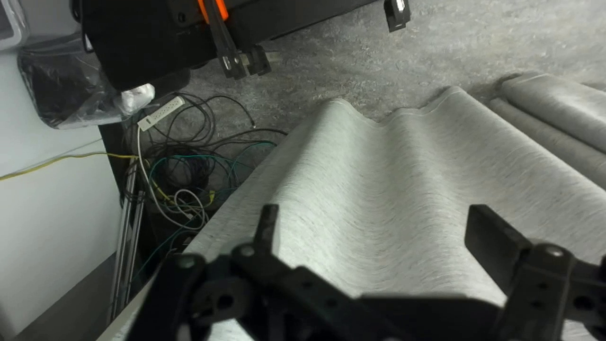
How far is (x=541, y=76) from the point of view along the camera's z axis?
47.53 inches

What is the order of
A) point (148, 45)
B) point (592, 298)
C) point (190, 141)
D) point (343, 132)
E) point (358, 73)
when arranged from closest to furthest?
1. point (592, 298)
2. point (148, 45)
3. point (343, 132)
4. point (358, 73)
5. point (190, 141)

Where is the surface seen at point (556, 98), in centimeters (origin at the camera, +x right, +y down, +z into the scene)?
(69.5, -20.0, 96.0)

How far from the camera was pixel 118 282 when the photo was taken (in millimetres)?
1780

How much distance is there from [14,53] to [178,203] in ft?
3.292

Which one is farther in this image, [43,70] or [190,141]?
[190,141]

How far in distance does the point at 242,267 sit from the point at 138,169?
2141 mm

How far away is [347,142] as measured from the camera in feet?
3.531

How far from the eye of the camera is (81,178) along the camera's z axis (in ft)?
5.532

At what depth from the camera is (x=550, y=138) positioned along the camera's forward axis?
35.03 inches

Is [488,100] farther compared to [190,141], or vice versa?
[190,141]

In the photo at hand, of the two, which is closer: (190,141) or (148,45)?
(148,45)

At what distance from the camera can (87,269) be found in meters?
1.725

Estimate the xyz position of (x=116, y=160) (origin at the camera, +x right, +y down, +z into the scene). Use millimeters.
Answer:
(-1045, -57, 1928)

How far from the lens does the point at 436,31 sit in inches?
52.35

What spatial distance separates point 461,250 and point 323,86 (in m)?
1.246

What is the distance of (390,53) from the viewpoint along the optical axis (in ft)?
4.742

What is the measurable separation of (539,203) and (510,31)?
93.9cm

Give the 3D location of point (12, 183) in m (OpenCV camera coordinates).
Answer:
(-1.145, 0.047, 1.362)

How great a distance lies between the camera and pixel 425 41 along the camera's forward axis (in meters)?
1.360

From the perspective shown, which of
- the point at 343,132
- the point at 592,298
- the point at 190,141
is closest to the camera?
the point at 592,298

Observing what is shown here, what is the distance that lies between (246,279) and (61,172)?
1831 mm

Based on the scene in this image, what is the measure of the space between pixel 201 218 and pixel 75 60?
38.65 inches
